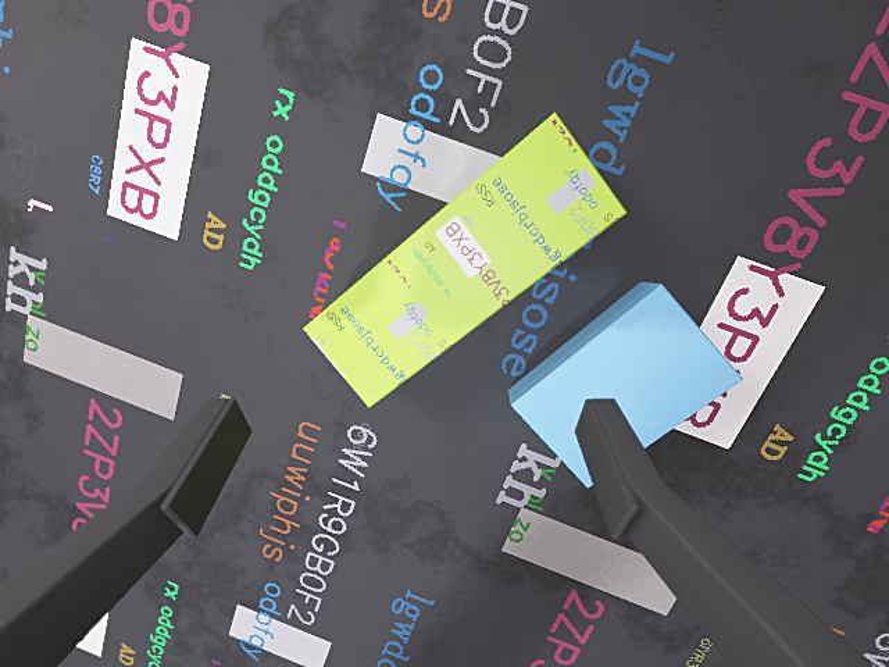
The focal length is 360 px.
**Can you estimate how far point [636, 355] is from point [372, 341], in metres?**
0.10

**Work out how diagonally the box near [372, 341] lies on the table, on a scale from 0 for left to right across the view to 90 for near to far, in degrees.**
39

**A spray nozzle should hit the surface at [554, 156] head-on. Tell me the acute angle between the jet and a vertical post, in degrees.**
0

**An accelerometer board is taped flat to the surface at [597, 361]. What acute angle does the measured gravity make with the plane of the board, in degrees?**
90

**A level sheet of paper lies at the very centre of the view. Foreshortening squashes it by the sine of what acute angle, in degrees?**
78

